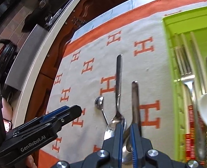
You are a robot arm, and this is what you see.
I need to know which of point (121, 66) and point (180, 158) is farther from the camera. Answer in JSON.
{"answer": "point (121, 66)"}

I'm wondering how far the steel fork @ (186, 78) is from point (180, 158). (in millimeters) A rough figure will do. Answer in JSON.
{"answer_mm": 115}

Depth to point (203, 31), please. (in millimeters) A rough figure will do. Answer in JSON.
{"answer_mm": 179}

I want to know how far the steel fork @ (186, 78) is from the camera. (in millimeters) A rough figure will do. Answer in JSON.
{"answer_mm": 167}

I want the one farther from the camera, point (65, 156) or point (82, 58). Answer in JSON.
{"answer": "point (82, 58)"}

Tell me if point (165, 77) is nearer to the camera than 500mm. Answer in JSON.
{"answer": true}

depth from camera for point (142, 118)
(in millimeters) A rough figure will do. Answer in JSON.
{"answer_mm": 201}

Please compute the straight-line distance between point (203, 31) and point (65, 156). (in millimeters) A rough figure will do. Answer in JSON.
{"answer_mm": 416}

